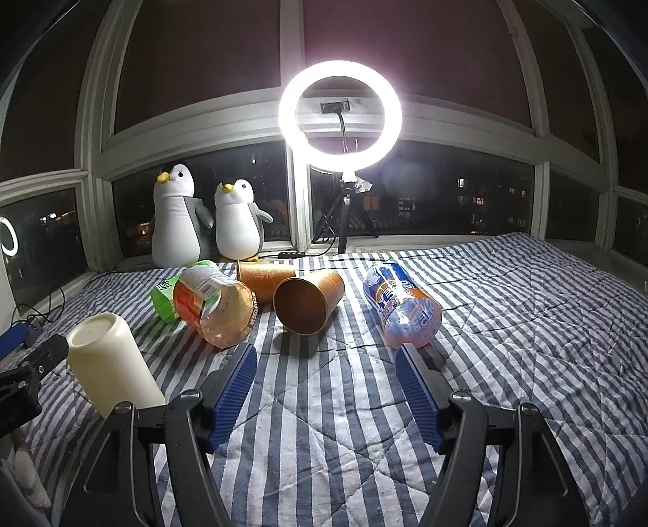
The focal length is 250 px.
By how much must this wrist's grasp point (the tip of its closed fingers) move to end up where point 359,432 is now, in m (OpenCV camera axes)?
(0.025, 0.081, 0.038)

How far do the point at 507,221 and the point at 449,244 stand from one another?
0.31 meters

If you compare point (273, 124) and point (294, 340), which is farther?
point (273, 124)

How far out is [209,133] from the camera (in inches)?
20.54

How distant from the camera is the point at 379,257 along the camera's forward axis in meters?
0.54

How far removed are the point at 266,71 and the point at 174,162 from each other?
352mm

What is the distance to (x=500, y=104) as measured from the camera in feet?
1.71

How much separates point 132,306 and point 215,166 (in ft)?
1.46

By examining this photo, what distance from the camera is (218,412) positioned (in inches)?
2.78

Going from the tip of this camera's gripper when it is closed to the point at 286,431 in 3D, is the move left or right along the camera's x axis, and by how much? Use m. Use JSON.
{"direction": "left", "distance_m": 0.032}

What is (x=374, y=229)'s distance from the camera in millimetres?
707

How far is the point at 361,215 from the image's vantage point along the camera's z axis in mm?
694

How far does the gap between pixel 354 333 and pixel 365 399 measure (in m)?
0.11

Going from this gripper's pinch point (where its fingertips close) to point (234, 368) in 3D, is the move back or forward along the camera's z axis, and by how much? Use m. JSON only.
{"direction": "back", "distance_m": 0.035}

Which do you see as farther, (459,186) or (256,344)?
(459,186)

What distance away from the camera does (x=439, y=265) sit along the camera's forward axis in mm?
488

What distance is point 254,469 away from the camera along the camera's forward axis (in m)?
0.14

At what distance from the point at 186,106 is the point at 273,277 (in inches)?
22.90

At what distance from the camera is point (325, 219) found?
2.188 ft

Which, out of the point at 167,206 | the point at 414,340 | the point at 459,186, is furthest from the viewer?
the point at 459,186

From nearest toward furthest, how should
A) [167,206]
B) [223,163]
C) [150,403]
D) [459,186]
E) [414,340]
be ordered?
[150,403] → [414,340] → [167,206] → [223,163] → [459,186]

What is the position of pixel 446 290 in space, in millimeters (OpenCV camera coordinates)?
(202, 16, 383)

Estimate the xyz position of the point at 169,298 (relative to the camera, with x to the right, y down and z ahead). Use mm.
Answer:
(-217, 25, 300)

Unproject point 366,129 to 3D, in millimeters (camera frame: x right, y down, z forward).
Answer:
(102, -378, 535)

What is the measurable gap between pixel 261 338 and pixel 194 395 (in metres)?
0.23

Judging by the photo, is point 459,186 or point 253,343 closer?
point 253,343

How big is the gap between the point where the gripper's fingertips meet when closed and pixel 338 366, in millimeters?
125
